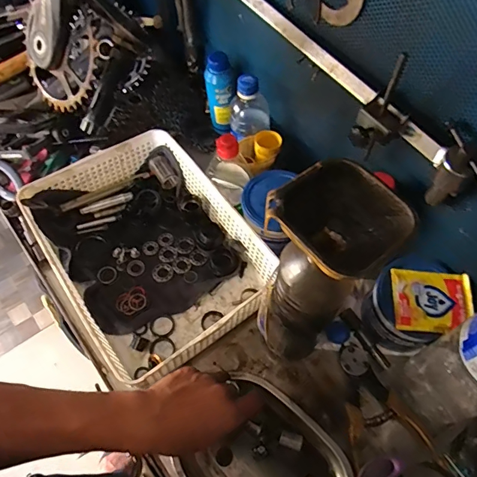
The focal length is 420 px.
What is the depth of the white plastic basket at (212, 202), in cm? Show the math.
Edges: (91, 154), (211, 345)
Real span ≈ 32.5 cm
Span in pixels = sqrt((211 - 91)^2 + (345 - 154)^2) = 226 px
Distance = focal length * real span / span in pixels = 420 * 32.5 / 226 = 60.4 cm
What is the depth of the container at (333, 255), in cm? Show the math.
Edges: (394, 192), (264, 341)
Real span ≈ 21.2 cm
Span in pixels = sqrt((394 - 264)^2 + (341 - 192)^2) = 198 px
Distance = focal length * real span / span in pixels = 420 * 21.2 / 198 = 45.0 cm
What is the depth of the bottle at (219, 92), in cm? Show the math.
Edges: (216, 51), (227, 132)
Real span ≈ 13.8 cm
Span in pixels = sqrt((227 - 216)^2 + (132 - 51)^2) = 82 px
Distance = focal length * real span / span in pixels = 420 * 13.8 / 82 = 70.7 cm
